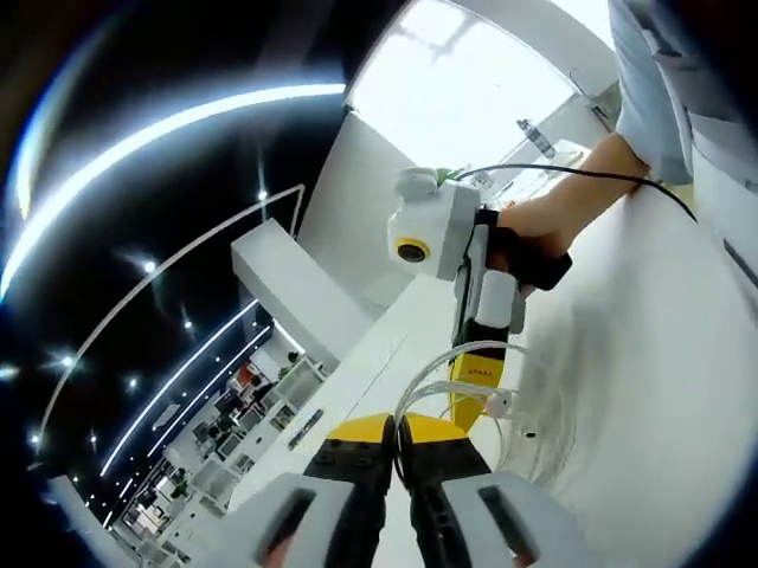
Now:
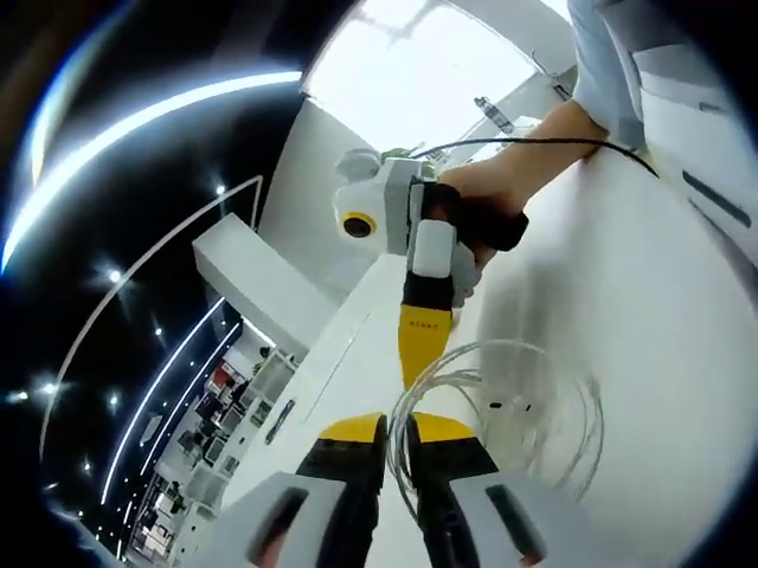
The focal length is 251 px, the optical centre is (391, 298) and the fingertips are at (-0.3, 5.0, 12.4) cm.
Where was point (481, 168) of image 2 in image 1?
[536, 208]
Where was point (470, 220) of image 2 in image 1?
[522, 261]
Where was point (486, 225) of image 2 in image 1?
[535, 266]
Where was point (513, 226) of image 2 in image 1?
[558, 267]
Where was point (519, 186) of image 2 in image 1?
[567, 225]
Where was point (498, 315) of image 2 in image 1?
[537, 351]
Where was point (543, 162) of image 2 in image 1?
[590, 200]
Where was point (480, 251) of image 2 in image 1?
[523, 285]
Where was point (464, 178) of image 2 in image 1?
[521, 219]
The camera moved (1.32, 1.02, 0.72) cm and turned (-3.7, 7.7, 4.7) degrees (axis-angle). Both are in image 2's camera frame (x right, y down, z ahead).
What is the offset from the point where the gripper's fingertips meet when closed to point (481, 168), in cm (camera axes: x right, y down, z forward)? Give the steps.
In image 1: (536, 208)
Lens distortion: too large to triangulate
Depth ≈ 17.2 cm
Right of the camera ≈ 7.2 cm
Down from the camera ≈ -10.4 cm
Offset = (right, down, depth) - fingertips = (7.2, -10.4, 17.2) - (-0.3, 5.0, 12.4) = (7.5, -15.4, 4.8) cm
If I closed now, would that point be between the fingertips? no
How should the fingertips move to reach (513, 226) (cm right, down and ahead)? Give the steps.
In image 1: (558, 267)
Lens distortion: significant, but it mostly cancels in the depth
With the camera's turn undone = (558, 267) rotated by (3.7, -7.7, -4.7) degrees = (511, 242)
Parallax in y = 242 - 226 = 16 px
Pixels from centre = 242 - 298 = -56 px
Depth = (focal length × move down - pixels from centre × move ahead) / parallax = (251 × 1.02 - (-56) × 0.72) / 16 = (256.02 - (-40.32)) / 16 = 296.34 / 16 = 18.5 cm
Right of the camera ≈ 10.1 cm
Down from the camera ≈ -6.0 cm
Offset = (right, down, depth) - fingertips = (10.1, -6.0, 18.5) - (-0.3, 5.0, 12.4) = (10.4, -11.0, 6.1) cm
If I closed now, would that point be between the fingertips? no
